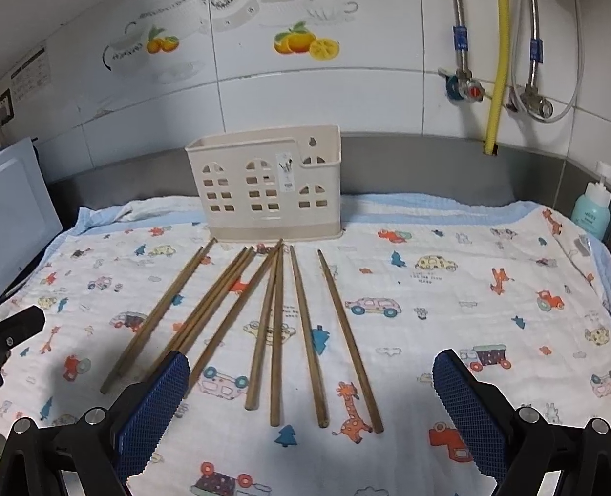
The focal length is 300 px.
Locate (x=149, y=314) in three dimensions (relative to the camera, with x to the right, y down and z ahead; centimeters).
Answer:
(-18.1, 7.4, 30.7)

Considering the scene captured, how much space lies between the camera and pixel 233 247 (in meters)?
0.405

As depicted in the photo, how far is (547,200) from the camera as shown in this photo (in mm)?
444

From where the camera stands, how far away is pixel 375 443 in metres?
0.179

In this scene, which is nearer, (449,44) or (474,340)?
(474,340)

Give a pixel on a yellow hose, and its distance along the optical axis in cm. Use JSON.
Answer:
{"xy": [502, 44], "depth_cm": 30.8}

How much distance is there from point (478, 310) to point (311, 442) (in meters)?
0.212

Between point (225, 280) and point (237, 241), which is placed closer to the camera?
point (225, 280)

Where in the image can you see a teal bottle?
[595,210]

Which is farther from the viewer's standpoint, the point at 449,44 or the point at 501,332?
the point at 449,44

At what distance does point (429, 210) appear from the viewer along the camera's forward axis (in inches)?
18.22

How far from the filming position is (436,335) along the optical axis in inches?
10.09

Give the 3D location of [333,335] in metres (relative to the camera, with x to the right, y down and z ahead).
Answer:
(0.026, 0.081, 0.270)

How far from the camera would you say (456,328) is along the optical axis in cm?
26.0

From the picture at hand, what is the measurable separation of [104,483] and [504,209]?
0.581 m

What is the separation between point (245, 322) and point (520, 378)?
0.272 m

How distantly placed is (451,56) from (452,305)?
1.258ft

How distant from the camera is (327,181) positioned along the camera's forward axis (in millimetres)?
363

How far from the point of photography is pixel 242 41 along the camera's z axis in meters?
0.388
